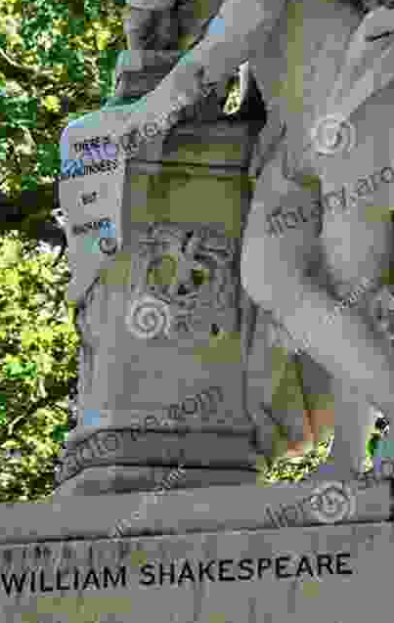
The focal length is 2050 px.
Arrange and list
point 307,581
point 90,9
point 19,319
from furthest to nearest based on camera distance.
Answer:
point 19,319 > point 90,9 > point 307,581

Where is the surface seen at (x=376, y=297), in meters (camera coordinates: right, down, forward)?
(0.67, -0.05, 7.67)

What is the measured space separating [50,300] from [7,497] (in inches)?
90.9

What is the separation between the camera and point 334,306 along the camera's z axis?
7.58 m

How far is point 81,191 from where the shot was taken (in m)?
8.20

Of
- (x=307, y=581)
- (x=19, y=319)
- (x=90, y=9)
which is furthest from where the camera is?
(x=19, y=319)

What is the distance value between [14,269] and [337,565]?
13265 mm

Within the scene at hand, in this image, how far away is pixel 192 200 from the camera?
819cm

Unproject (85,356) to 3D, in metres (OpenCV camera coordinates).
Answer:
(-0.45, 0.18, 8.26)

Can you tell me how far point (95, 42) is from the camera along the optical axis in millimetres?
16644

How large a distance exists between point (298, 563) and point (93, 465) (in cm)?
113

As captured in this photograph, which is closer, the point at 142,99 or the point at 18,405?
the point at 142,99

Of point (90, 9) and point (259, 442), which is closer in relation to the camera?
point (259, 442)

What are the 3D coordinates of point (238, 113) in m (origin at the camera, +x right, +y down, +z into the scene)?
(0.17, -0.80, 8.34)

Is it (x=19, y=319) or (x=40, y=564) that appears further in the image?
(x=19, y=319)

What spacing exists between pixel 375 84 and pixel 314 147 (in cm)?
33

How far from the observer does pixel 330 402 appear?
320 inches

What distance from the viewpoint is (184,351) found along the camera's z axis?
8.04 meters

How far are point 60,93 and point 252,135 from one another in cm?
828

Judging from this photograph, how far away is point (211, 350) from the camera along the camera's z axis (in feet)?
26.5

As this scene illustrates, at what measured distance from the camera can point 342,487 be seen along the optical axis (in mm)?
7137

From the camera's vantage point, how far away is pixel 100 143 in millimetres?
8140

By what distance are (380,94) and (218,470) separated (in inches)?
61.9
